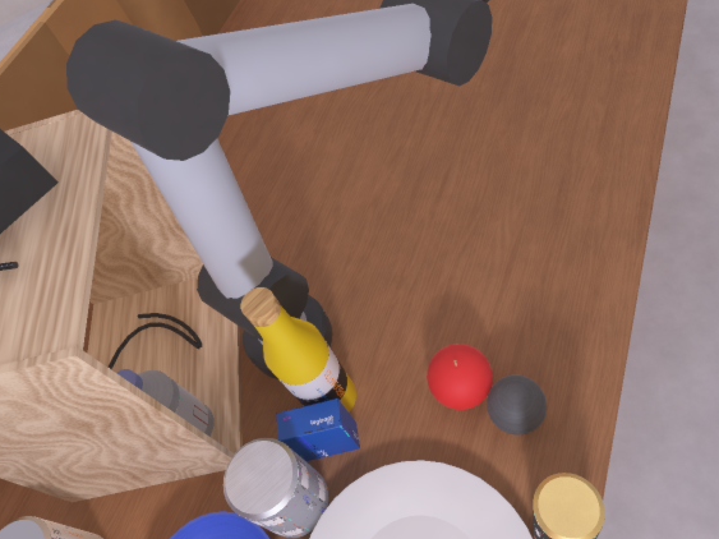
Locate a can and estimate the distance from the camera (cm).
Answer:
[567, 517], 47.5 cm

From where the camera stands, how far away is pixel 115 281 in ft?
2.72

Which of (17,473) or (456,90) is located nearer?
(17,473)

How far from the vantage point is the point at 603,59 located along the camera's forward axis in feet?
2.92

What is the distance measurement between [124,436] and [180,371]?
198 mm

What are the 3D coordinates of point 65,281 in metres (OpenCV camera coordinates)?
(-0.230, 0.009, 0.486)

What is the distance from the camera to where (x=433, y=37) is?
575 mm

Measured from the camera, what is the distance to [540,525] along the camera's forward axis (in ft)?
1.57

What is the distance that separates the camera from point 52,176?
0.54 m

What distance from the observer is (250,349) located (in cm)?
73.7

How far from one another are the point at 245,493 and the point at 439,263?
361 millimetres

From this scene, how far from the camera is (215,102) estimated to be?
0.46 metres

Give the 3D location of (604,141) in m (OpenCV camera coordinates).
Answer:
(0.324, -0.169, 0.816)

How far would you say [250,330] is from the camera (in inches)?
24.67

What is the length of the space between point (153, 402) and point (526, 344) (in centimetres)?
40.0

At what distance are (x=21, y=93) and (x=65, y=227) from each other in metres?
0.41

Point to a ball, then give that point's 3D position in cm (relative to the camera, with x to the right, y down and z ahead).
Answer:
(516, 405), at (15.3, 13.2, 60.5)
